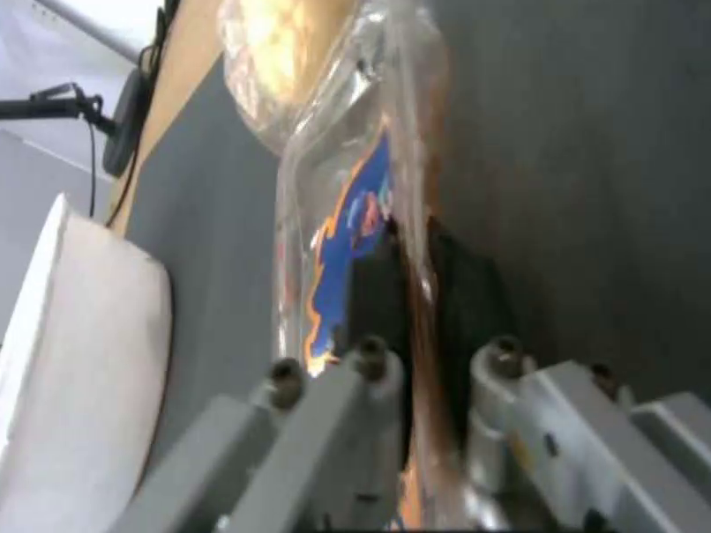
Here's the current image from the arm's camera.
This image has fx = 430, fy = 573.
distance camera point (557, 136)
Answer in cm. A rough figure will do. It's 14 cm away.
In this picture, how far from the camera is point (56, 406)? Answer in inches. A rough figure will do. It's about 11 in away.
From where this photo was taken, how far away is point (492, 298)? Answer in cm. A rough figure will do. Looks like 11 cm.
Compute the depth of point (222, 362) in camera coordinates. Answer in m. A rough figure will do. The depth is 0.28 m.
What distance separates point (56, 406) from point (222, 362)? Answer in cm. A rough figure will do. Roughly 10 cm.
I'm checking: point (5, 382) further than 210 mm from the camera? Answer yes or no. yes
